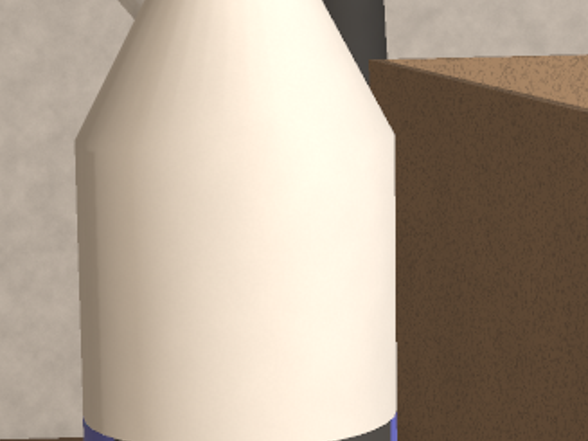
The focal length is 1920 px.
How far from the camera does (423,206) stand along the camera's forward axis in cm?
99.6

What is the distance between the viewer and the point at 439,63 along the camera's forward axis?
1.111 metres

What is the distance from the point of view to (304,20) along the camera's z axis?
508 millimetres

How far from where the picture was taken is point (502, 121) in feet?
2.789

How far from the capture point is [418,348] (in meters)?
1.020

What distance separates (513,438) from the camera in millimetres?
852

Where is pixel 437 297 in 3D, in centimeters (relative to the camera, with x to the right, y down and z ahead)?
(7.3, 3.9, 97.4)

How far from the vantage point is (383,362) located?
1.710 ft

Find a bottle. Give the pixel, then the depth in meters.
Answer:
[238, 364], 0.495 meters

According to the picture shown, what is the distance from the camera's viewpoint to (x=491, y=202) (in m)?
0.872
